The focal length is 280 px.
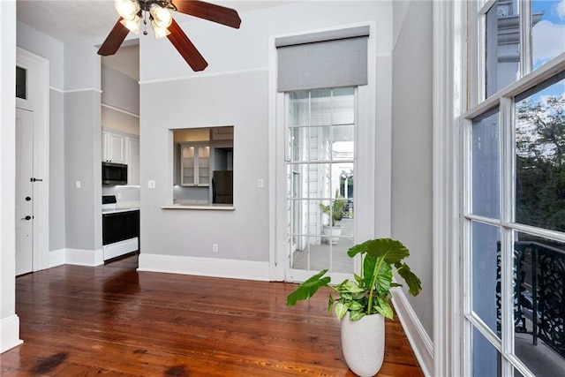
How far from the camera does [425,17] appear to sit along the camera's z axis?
178 centimetres

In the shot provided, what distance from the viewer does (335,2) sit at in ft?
10.3

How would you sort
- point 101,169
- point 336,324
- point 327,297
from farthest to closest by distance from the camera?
point 101,169 → point 327,297 → point 336,324

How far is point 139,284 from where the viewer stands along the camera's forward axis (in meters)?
3.26

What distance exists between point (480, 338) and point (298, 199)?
233 cm

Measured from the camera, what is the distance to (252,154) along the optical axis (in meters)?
3.40

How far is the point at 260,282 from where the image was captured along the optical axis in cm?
334

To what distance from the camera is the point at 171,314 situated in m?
2.48

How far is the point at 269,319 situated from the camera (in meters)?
2.40

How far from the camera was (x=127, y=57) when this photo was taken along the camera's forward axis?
4594 millimetres

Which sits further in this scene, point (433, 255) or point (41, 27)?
point (41, 27)

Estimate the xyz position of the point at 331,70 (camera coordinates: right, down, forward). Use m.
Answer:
(0.55, -1.34, 3.12)

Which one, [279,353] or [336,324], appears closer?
[279,353]

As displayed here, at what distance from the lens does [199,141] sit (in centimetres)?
615

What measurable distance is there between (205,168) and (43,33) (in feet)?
10.9

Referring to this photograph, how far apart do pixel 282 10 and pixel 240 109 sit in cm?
127

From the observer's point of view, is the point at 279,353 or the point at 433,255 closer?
the point at 433,255

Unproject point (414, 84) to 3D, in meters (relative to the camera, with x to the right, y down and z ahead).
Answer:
(0.99, -0.78, 2.06)

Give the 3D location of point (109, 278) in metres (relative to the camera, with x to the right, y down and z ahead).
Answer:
(-2.18, 1.14, 3.49)

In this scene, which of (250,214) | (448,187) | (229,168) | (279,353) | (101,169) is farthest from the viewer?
(229,168)

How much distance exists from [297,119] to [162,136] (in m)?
1.83

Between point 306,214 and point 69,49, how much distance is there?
431 centimetres

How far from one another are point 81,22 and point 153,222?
2.81 meters
